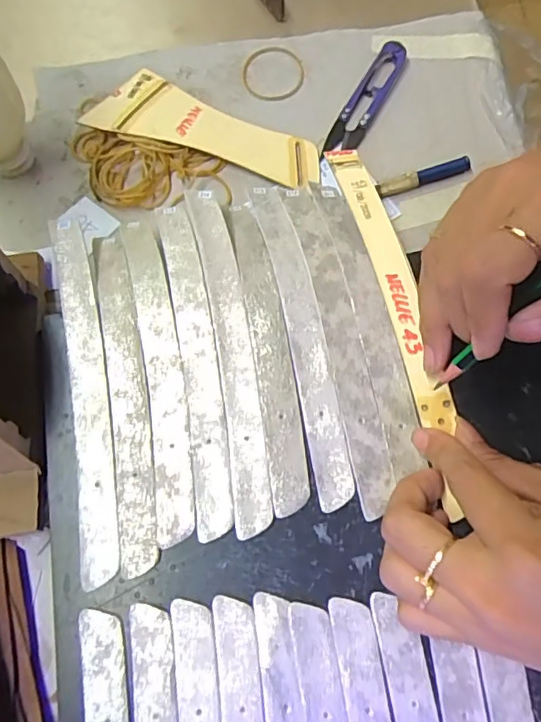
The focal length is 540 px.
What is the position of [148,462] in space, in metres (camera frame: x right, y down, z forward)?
(-0.059, 0.050, 0.262)

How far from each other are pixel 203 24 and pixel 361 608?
39.9cm

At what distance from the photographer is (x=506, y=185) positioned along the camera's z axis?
21.4 centimetres

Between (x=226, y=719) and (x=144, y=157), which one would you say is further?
(x=144, y=157)

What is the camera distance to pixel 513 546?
18.8 centimetres

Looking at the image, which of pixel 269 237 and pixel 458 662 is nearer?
pixel 458 662

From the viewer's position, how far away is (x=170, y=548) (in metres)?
0.252

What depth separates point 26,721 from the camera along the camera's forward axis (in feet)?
0.869

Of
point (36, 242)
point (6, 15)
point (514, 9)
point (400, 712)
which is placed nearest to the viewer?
point (400, 712)

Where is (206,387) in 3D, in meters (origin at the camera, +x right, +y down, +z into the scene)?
(-0.032, 0.014, 0.271)

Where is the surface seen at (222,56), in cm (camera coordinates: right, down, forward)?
(-3.4, -21.7, 38.4)

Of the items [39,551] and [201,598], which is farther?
[39,551]

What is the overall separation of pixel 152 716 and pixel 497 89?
16.64 inches

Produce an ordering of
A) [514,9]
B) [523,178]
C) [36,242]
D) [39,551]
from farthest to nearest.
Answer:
[514,9] → [36,242] → [39,551] → [523,178]

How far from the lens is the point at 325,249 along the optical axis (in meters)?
0.293

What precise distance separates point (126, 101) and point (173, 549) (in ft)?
0.955

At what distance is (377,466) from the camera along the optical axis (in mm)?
260

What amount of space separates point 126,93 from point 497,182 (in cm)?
26.5

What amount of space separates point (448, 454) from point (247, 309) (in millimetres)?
121

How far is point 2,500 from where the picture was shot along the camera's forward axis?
0.278 meters

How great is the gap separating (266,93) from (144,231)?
0.473 feet

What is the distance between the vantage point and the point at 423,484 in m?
0.240

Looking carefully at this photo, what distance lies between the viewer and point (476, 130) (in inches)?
14.18
